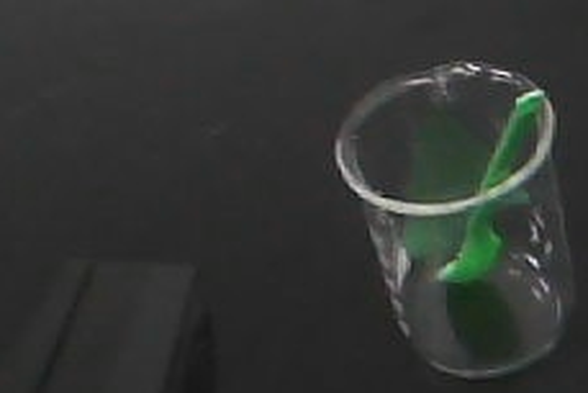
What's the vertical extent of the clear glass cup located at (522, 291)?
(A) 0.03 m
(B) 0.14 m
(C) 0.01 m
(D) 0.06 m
(D) 0.06 m
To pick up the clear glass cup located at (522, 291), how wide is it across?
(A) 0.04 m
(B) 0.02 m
(A) 0.04 m
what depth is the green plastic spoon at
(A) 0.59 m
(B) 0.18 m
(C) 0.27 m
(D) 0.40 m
(C) 0.27 m
